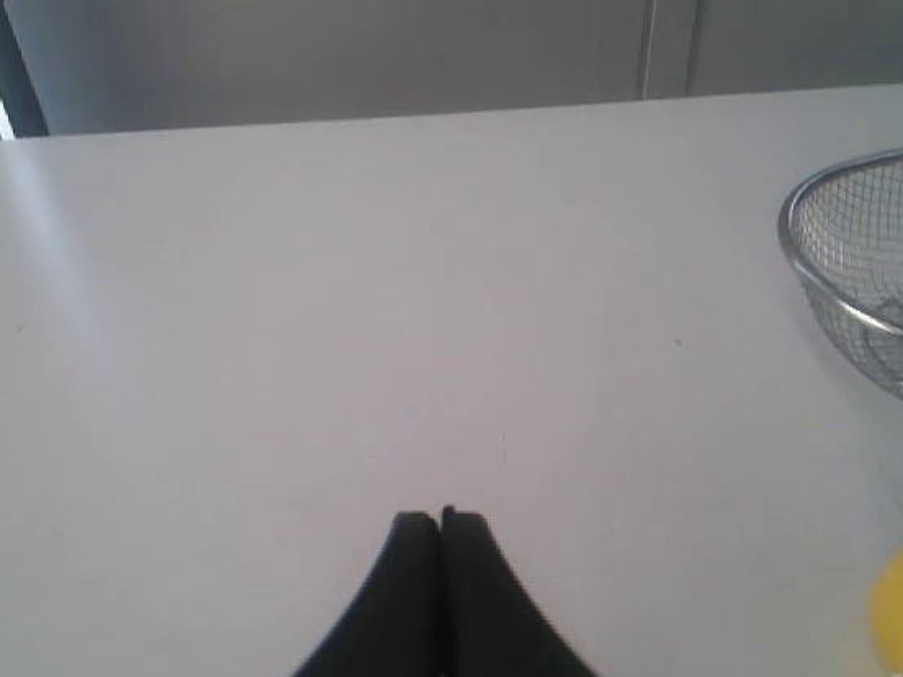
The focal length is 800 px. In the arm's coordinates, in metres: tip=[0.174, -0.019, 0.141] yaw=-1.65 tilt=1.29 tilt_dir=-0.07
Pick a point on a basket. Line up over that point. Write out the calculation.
Basket: at (867, 224)
Going straight down, the gripper lands: below the picture
Offset right in the picture ~ 0.229 m
Offset up in the picture ~ 0.314 m
Picture right, in the arm's axes = (cos(yaw), sin(yaw)) = (cos(-1.65), sin(-1.65)) = (-0.079, -0.997)
Picture up, in the arm's axes = (-sin(yaw), cos(yaw)) = (0.997, -0.079)
Move = offset right * picture right + offset up * picture up = 0.229 * (-0.079, -0.997) + 0.314 * (0.997, -0.079) = (0.295, -0.253) m
Goal = tip + move = (0.174, -0.019) + (0.295, -0.253) = (0.469, -0.272) m
Distance to move = sqrt(0.295**2 + (-0.253)**2) = 0.389 m
Lined up to begin with (within 0.02 m)? 0.389 >= 0.02, so no
